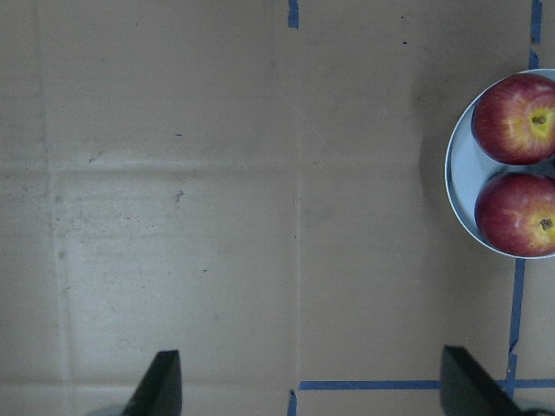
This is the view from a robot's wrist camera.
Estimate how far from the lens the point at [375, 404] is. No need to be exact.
0.46 m or so.
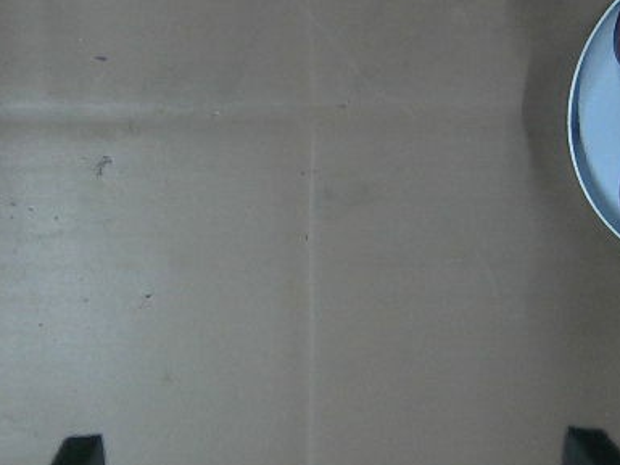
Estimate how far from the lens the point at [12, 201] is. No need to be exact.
0.43 m or so.
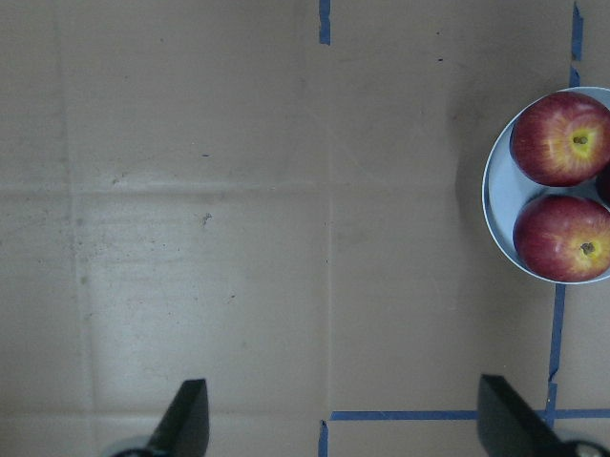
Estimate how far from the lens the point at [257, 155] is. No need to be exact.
0.42 m or so.
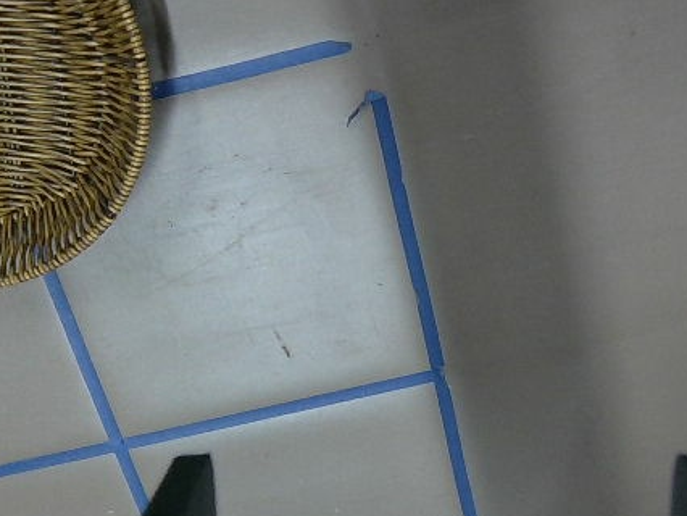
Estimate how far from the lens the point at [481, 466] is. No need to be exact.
0.55 m or so.
